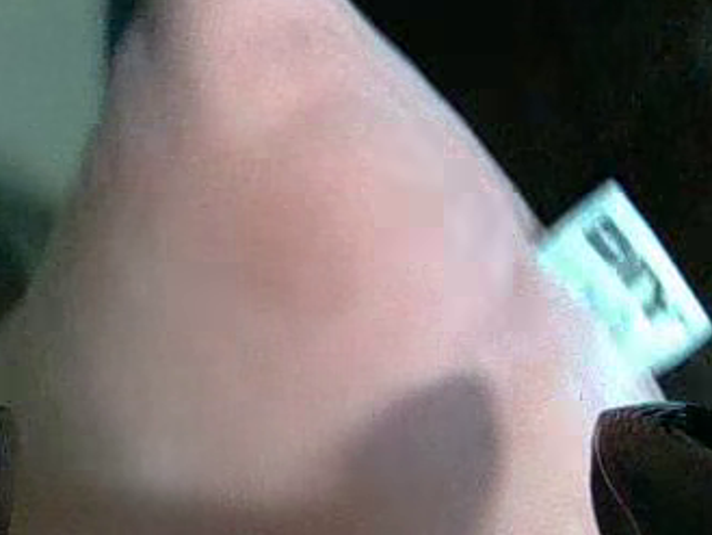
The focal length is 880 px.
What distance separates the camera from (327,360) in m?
0.133

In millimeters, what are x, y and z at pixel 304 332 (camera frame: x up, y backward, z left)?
(-10, -134, 8)

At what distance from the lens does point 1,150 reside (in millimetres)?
417

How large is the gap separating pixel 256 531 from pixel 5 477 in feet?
0.150

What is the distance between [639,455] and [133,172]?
8.8 cm

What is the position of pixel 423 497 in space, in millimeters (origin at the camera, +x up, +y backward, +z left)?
(-35, -132, -10)

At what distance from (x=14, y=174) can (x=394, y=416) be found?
13.50 inches

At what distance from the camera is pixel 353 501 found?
0.131 m

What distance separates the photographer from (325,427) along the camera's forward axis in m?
0.133

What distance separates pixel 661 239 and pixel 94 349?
12.3cm

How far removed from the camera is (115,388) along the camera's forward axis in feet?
0.450

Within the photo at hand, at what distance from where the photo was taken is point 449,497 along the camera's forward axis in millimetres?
132

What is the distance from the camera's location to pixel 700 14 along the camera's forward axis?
18.5 cm

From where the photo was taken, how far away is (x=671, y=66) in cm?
19.0

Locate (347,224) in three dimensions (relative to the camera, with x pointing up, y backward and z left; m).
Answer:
(0.007, -0.137, 0.002)

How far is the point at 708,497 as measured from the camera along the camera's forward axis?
0.087m
